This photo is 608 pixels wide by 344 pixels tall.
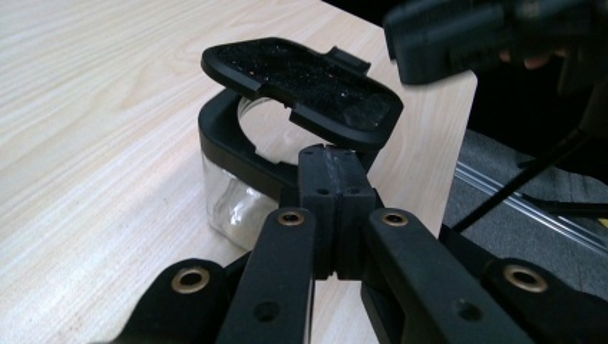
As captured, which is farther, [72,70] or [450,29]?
[72,70]

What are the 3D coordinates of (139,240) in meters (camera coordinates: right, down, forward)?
(-0.091, 0.038, 0.173)

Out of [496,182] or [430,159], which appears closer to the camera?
[430,159]

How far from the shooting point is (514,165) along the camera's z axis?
125.4 cm

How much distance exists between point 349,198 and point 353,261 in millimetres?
17

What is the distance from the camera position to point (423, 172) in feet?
0.83

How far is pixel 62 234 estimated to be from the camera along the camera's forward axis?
166 mm

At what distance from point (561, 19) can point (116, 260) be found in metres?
0.23

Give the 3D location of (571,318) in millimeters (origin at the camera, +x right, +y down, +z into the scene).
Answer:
(39, 21, 45)

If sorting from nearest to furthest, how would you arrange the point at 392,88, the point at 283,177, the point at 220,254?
the point at 283,177 → the point at 220,254 → the point at 392,88

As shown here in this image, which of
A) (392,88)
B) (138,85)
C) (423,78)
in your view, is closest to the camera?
(423,78)

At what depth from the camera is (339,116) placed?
0.12 metres

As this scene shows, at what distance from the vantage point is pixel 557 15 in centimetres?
11.2

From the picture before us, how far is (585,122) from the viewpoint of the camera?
0.598 ft

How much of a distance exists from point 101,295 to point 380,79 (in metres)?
0.29

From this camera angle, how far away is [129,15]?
30.3 centimetres

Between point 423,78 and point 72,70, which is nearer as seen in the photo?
point 423,78

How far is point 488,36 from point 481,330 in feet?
0.38

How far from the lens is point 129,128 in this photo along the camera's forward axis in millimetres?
218

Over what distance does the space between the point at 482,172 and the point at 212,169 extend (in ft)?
4.21

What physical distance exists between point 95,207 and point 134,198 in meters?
0.02

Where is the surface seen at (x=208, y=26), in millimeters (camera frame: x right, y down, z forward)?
(-96, -150, 319)

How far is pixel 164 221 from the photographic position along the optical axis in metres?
0.18
